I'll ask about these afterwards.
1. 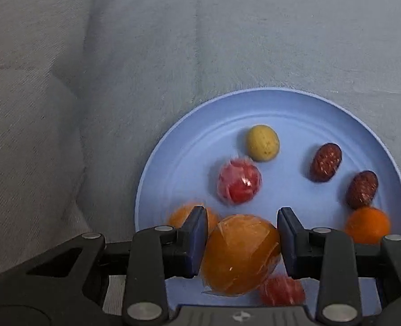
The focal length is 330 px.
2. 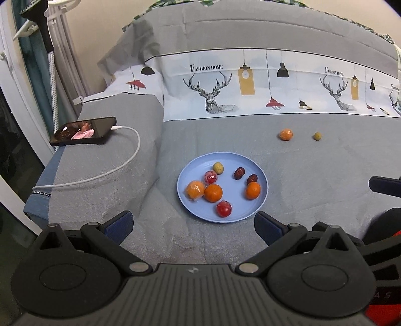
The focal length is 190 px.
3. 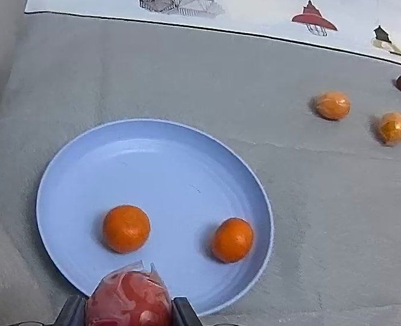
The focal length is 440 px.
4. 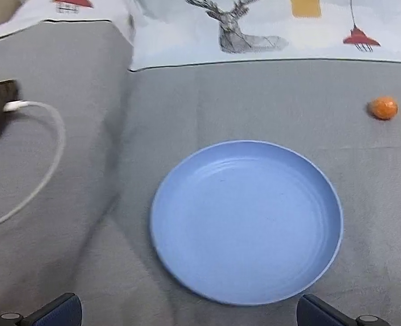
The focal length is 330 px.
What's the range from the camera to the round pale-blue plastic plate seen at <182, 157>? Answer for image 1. Looks like 252 millimetres.
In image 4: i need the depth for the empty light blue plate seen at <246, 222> It's roughly 347 millimetres from the lens.
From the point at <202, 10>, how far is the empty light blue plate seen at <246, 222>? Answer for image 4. 449 millimetres
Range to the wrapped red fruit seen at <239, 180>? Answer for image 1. Somewhere near 229 millimetres.
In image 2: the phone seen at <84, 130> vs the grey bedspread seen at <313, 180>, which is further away Looks like the grey bedspread.
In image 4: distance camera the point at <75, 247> Its depth is about 266 millimetres.
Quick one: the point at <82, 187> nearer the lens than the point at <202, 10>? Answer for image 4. Yes.
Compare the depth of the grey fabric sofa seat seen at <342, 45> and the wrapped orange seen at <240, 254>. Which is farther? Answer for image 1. the grey fabric sofa seat
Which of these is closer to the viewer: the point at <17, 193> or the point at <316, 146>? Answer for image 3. The point at <17, 193> is closer to the camera.
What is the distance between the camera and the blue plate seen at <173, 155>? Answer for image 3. I'd say 418 millimetres.
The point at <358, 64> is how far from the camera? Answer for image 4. The point at <358, 64> sits about 525 millimetres away.
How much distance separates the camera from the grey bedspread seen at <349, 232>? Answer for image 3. 419 millimetres or so.
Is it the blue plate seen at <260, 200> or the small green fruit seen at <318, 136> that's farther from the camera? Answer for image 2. The small green fruit is the more distant one.
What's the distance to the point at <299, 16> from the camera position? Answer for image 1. Close to 323 millimetres.
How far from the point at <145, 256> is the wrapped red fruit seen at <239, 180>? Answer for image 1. Roughly 148 millimetres in a straight line.
